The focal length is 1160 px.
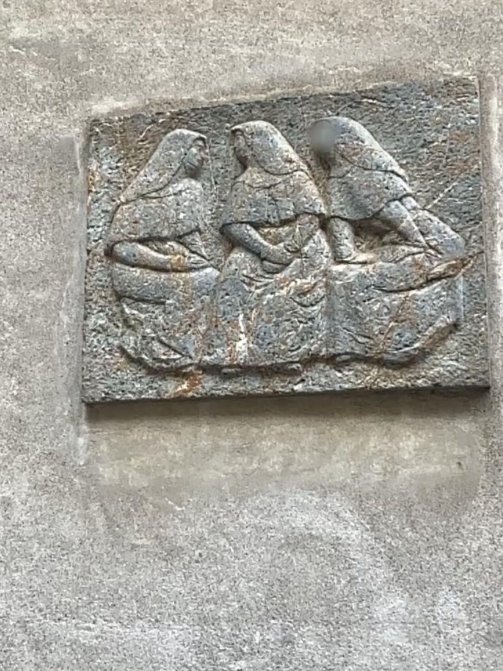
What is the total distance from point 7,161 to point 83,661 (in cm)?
101

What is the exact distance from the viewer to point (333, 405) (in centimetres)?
211

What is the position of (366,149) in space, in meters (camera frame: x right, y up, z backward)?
(0.21, 0.35, -2.16)

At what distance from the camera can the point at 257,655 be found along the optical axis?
2066mm

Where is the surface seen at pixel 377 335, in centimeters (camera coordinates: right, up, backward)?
(23, 0, -209)

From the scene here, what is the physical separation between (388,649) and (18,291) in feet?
3.27

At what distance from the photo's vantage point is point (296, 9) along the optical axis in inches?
89.9

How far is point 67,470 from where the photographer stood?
223 cm

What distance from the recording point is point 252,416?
2.15 m

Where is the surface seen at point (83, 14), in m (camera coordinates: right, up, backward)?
(-0.35, 0.67, -2.41)

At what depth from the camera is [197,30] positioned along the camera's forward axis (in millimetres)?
2335

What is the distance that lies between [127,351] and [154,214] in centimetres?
27

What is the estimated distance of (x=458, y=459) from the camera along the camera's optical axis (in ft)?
6.68

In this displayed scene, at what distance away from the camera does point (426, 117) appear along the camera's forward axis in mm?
2151

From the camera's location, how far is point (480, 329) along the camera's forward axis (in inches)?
80.5
